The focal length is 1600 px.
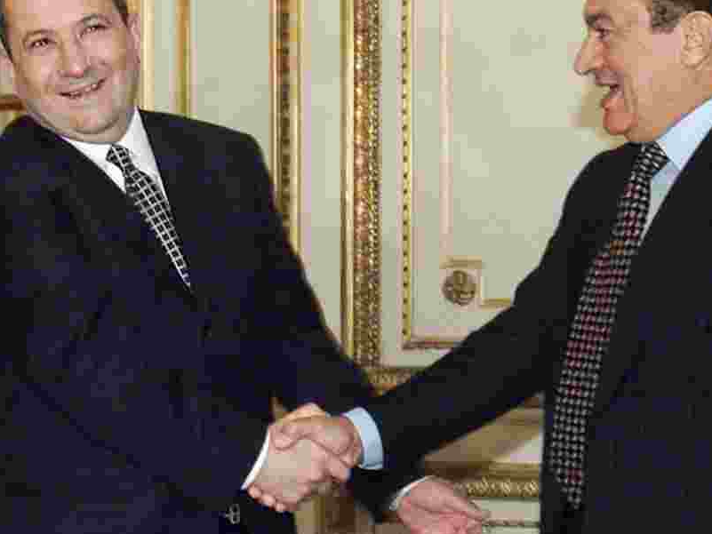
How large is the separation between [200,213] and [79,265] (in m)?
0.26

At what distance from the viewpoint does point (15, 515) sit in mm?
2732

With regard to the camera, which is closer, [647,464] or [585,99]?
[647,464]

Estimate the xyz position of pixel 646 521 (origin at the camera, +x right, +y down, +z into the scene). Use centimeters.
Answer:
(47, 41, 256)

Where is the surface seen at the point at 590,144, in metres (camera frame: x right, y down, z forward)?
(0.68, -0.36, 4.64)

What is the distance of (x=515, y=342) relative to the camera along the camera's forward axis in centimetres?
316

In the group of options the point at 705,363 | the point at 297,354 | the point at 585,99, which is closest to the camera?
the point at 705,363

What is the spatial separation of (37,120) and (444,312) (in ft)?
6.59

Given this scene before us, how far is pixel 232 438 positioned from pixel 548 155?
2.05 m

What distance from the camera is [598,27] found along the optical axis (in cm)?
288

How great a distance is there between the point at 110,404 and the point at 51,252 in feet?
0.94

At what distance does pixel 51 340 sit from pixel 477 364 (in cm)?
88

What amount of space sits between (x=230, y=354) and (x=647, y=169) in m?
0.82

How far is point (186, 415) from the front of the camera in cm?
284

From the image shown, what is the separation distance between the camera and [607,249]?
2813 millimetres

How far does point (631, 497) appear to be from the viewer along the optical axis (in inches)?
101

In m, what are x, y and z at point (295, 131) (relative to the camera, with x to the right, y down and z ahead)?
(-0.18, -0.41, 4.81)

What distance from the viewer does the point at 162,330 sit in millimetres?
2855

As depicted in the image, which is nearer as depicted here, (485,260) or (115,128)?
(115,128)

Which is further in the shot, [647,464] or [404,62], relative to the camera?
[404,62]

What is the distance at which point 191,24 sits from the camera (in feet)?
16.1

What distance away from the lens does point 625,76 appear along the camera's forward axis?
9.28ft

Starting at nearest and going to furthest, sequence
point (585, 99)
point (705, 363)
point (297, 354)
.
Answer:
point (705, 363), point (297, 354), point (585, 99)
